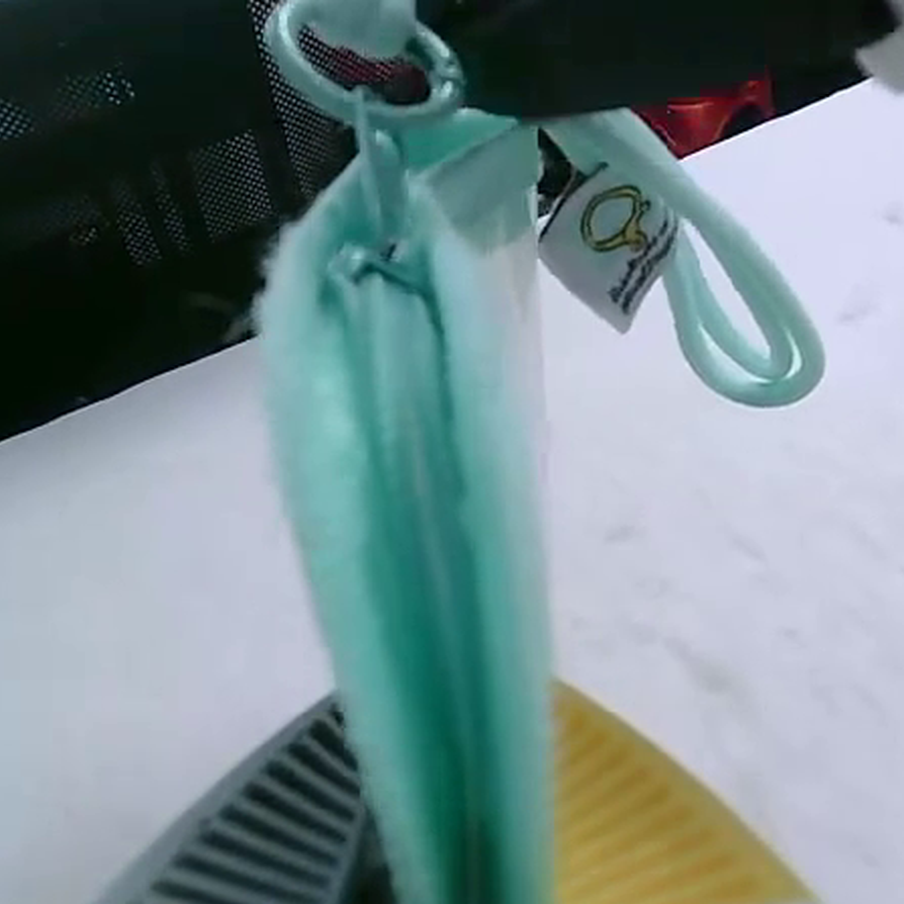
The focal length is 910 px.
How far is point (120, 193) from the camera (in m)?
0.563
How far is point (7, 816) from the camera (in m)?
0.300
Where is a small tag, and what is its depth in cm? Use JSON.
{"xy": [611, 233], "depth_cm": 16.7}
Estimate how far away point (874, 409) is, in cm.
39.3
